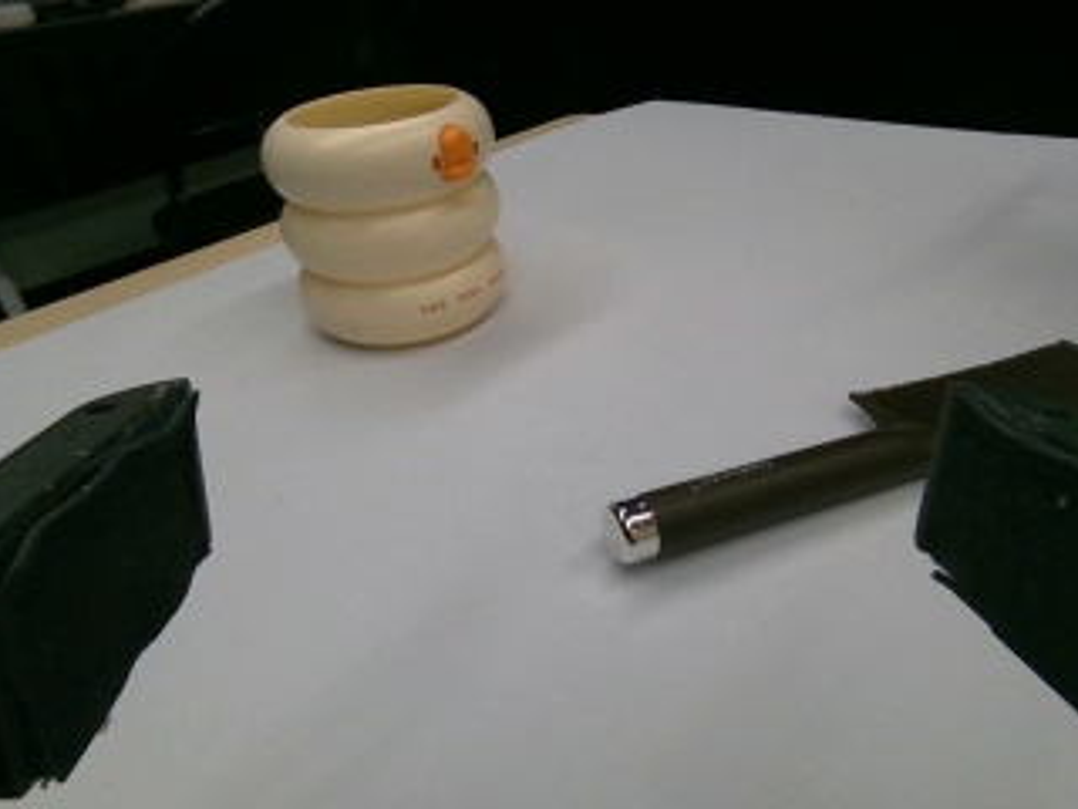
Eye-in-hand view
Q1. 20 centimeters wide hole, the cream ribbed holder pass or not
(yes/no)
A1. yes

